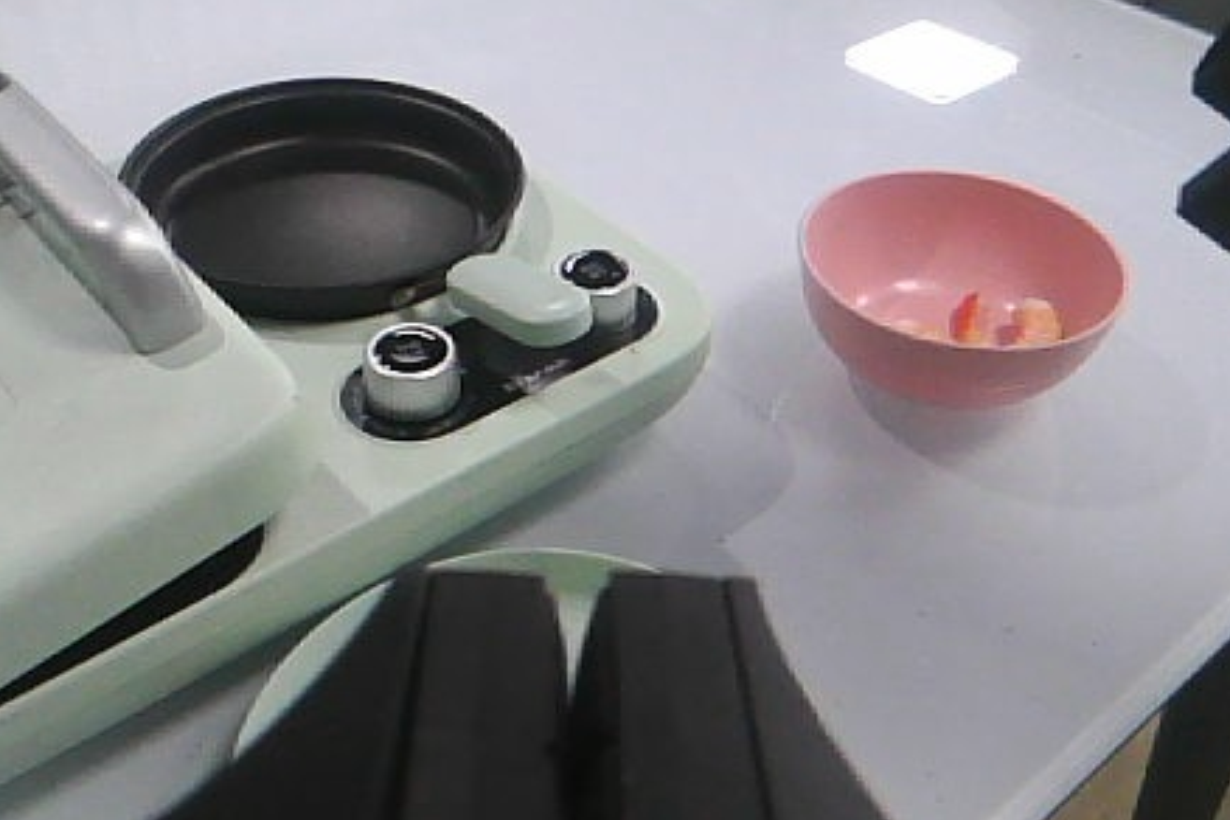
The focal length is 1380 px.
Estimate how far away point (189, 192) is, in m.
0.606
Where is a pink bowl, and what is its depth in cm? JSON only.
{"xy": [897, 245], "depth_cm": 63.8}
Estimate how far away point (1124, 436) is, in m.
0.587
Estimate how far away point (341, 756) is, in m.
0.084
